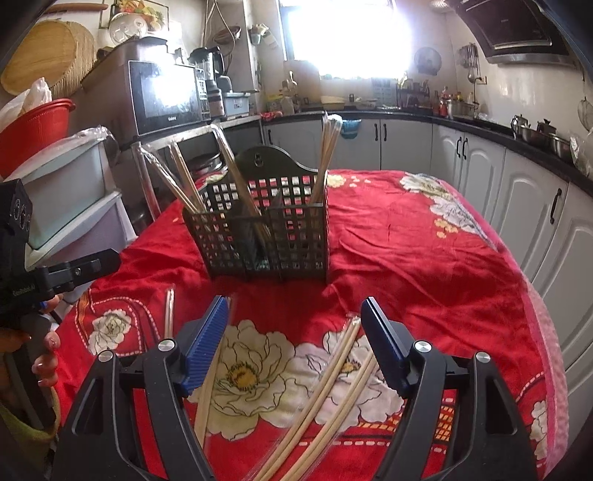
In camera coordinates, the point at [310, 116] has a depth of 1.4 m.
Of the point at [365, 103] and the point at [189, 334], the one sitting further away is the point at [365, 103].
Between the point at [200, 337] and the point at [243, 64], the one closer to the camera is the point at [200, 337].
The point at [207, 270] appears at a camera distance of 0.3 m.
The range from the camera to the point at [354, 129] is 1.3 m.
